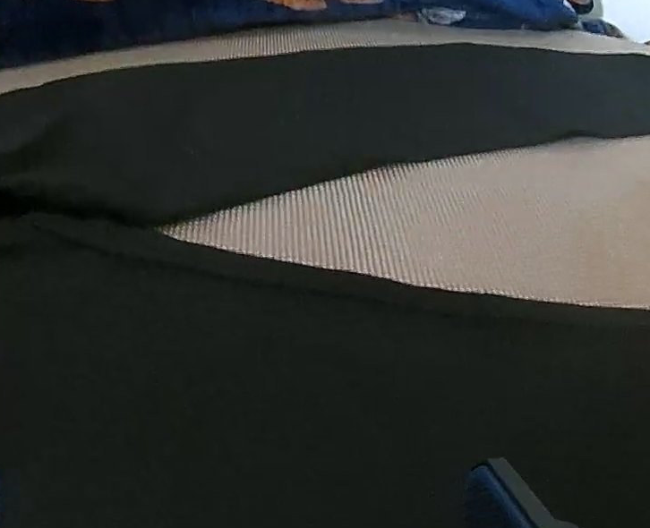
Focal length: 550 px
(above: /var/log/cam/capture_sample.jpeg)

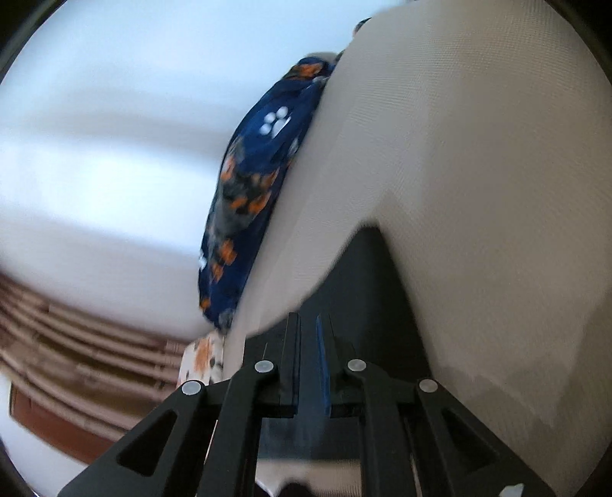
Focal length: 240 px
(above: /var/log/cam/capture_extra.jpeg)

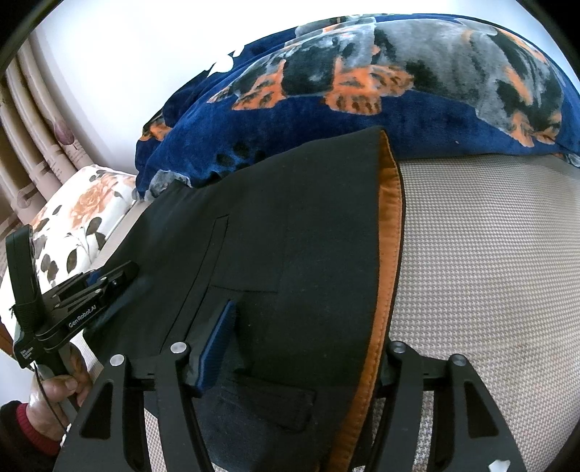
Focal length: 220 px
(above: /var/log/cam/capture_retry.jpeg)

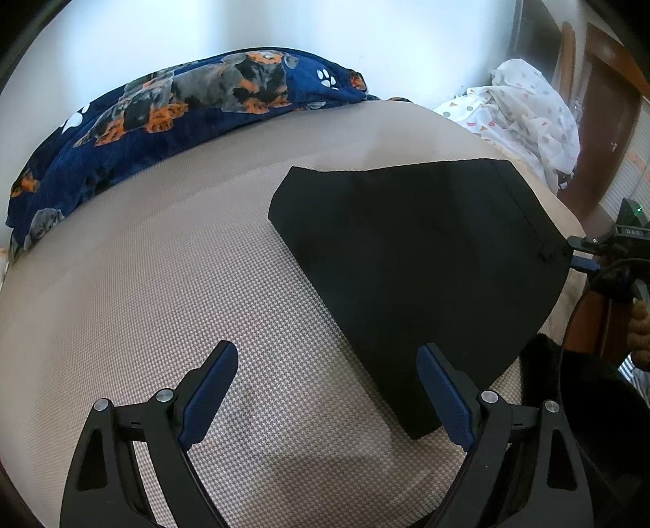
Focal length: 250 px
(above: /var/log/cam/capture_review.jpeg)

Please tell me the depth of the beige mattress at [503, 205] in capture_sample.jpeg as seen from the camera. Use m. 0.320
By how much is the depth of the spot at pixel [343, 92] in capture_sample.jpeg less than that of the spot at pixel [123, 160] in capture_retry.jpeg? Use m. 0.168
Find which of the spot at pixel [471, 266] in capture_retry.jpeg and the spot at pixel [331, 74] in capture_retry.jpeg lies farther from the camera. spot at pixel [331, 74] in capture_retry.jpeg
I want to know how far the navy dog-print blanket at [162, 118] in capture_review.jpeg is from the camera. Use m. 0.297
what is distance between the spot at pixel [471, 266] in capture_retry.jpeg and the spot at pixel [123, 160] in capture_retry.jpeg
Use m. 0.837
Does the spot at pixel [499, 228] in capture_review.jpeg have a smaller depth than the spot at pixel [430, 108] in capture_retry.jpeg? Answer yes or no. no
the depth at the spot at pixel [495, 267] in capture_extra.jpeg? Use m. 0.088
